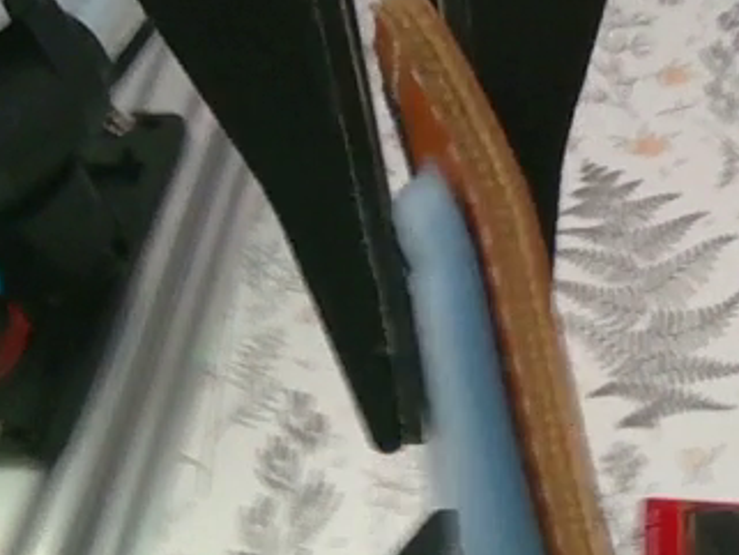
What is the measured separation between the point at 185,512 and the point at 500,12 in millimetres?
370

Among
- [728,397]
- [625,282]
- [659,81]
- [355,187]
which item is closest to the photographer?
[355,187]

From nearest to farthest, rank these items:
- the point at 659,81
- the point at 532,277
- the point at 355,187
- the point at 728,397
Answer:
the point at 532,277 < the point at 355,187 < the point at 728,397 < the point at 659,81

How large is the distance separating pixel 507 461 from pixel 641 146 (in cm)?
45.7

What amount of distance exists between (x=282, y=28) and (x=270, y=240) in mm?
423

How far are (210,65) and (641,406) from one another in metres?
0.36

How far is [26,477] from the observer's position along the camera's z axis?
1.461 feet

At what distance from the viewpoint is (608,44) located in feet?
1.82

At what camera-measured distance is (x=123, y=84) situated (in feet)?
1.94

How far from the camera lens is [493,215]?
6.9 cm

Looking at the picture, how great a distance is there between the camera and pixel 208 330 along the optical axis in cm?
47.9

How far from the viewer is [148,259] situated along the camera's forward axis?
1.675 ft

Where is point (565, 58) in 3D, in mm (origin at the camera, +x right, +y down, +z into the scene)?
(17, -19, 85)

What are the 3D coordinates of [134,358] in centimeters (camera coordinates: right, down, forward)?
(-10.0, 3.5, 47.6)

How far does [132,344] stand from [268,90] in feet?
1.34

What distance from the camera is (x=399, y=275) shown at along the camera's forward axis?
3.91 inches

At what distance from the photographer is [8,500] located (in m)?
0.44

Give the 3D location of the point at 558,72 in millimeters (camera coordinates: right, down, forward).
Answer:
(17, -18, 86)

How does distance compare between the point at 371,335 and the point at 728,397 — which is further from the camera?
the point at 728,397

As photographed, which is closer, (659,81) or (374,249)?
(374,249)

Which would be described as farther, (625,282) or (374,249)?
(625,282)

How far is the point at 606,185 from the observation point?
0.49 meters

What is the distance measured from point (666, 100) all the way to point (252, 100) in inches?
18.72
